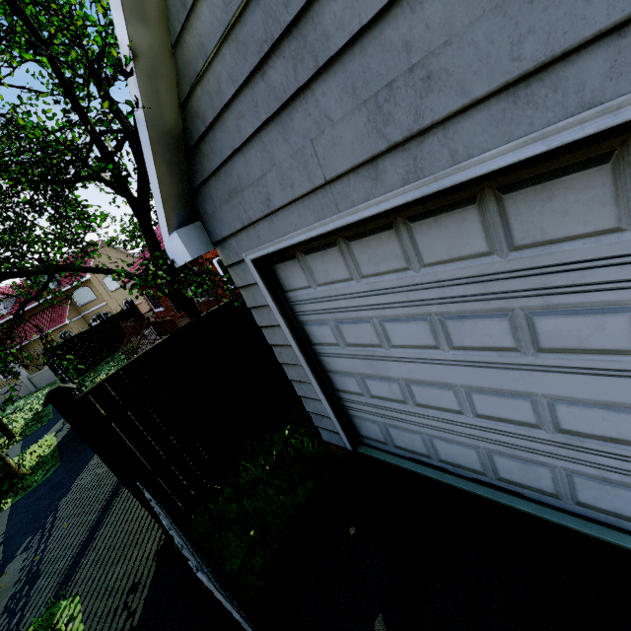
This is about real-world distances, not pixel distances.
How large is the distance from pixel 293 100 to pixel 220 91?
25.5 inches

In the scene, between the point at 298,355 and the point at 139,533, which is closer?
the point at 298,355

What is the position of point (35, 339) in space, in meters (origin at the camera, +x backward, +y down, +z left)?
(-31.45, 2.41, 27.87)

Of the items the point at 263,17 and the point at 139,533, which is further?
the point at 139,533

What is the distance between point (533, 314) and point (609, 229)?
1.71 ft

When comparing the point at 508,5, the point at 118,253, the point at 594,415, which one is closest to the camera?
the point at 508,5

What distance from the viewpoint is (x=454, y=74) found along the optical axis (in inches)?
50.2

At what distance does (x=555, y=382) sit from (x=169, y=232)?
3.34m

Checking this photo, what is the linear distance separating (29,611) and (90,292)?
34048 millimetres

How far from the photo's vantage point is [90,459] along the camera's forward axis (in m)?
8.23

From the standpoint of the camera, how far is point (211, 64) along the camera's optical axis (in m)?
2.06

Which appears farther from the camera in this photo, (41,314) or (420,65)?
(41,314)

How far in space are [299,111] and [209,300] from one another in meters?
11.4

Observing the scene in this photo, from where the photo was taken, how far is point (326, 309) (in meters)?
2.82

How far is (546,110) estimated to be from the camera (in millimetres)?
1159

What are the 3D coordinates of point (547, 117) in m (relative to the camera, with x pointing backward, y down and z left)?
(-1.17, -0.73, -0.86)

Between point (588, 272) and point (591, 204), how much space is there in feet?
1.03

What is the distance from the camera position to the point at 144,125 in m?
2.38

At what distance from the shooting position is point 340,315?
9.00 feet

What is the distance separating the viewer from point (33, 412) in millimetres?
17312

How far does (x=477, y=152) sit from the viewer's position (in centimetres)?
136

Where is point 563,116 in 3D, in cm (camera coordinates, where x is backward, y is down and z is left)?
(-114, -72, -89)

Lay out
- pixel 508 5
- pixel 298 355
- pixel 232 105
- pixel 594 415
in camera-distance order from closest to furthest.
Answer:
pixel 508 5, pixel 594 415, pixel 232 105, pixel 298 355
